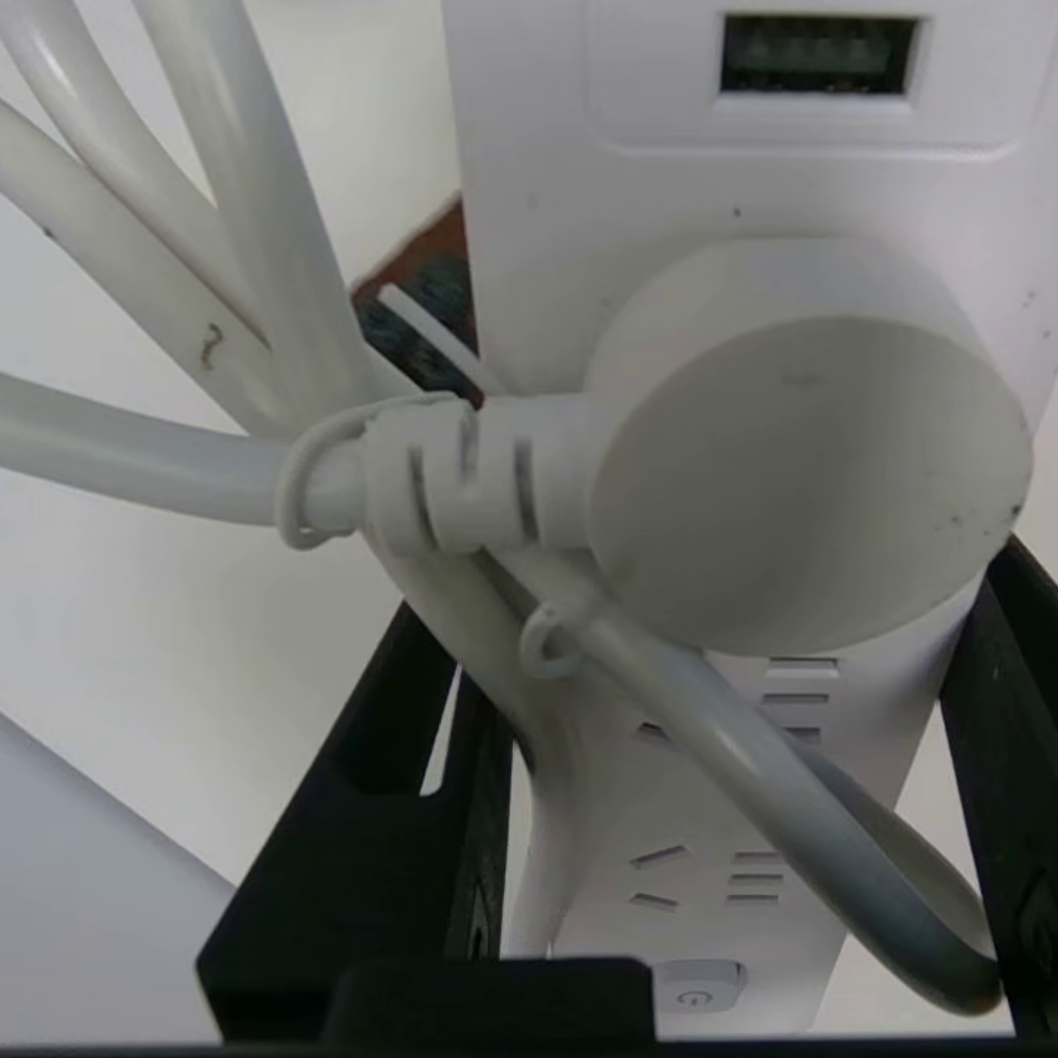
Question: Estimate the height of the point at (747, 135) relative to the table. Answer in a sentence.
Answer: Its height is 16.5 centimetres.

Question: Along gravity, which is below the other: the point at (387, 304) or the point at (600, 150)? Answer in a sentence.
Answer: It's the point at (387, 304).

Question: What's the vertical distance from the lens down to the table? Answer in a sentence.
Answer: It's 24.4 centimetres up.

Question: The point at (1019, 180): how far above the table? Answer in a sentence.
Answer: Its height is 15.6 centimetres.

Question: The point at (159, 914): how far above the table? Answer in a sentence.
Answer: Its height is 2.3 centimetres.

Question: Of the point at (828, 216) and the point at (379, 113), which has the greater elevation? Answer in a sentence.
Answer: The point at (828, 216) is higher.

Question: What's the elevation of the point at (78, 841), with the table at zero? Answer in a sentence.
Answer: It's 1.9 centimetres up.

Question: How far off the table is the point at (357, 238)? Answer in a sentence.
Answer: Its height is 0.0 centimetres.

